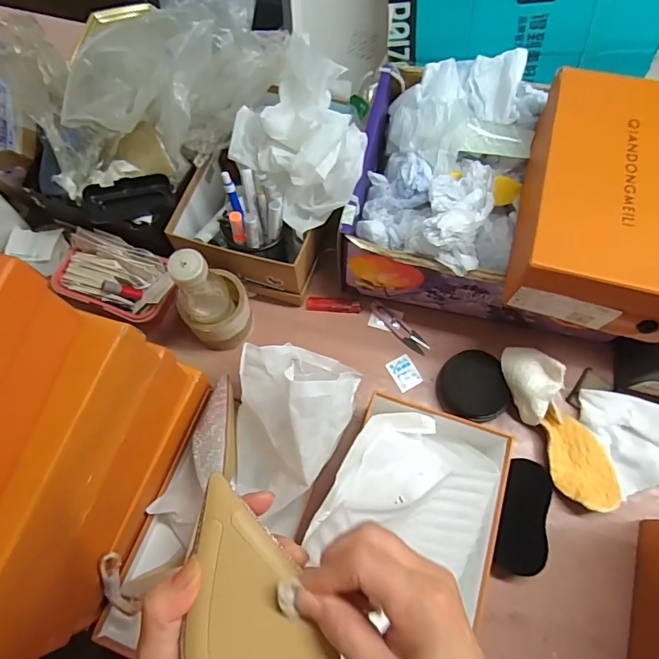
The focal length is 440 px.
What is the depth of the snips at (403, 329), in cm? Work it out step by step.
Opposite edges: (371, 305), (426, 351)
Real span ≈ 10.5 cm
Apparent span = √((426 - 371)² + (351 - 305)²) = 72 px
Distance = focal length · real span / apparent span = 440 · 10.5 / 72 = 64.2 cm
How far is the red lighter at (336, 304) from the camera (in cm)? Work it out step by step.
Opposite edges: (305, 303), (361, 307)
Real span ≈ 8.3 cm
Apparent span = √((361 - 305)² + (307 - 303)²) = 56 px
Distance = focal length · real span / apparent span = 440 · 8.3 / 56 = 65.2 cm
